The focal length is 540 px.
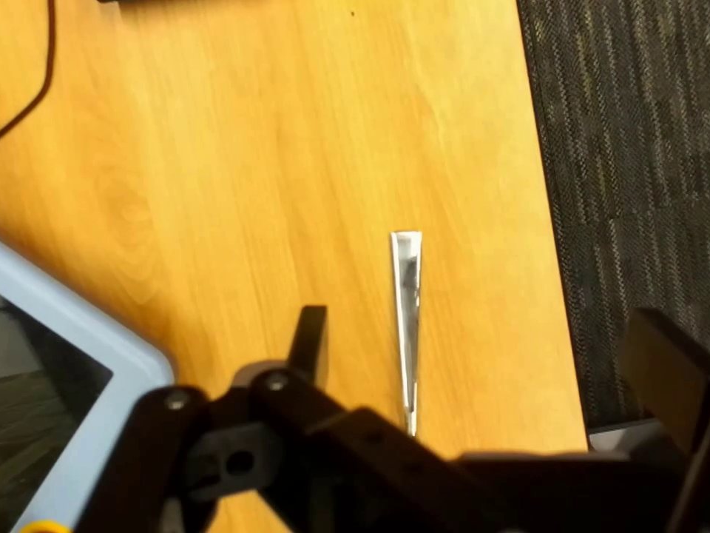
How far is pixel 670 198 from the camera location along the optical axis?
101.8cm

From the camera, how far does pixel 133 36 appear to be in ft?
1.025

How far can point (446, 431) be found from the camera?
1.069 feet

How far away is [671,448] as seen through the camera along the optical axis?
0.954 m

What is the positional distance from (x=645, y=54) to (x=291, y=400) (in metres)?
1.128

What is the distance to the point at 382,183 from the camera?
12.31 inches

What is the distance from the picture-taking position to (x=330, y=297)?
32.3 centimetres

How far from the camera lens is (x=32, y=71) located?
31.7 cm

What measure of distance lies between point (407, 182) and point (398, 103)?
0.045 meters

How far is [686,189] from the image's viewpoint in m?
1.012

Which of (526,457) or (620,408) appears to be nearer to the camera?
(526,457)

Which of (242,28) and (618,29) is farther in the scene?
(618,29)

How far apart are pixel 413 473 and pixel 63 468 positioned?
0.903ft

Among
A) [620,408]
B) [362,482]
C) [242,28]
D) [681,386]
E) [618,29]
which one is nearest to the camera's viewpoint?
[362,482]

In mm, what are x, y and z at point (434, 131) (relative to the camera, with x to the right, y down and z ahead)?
(45, -77, 307)

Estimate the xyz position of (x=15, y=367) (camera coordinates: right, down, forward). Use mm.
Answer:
(-177, 53, 290)

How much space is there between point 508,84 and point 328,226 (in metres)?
0.130

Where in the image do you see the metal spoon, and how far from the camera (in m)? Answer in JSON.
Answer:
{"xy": [408, 326], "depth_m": 0.321}
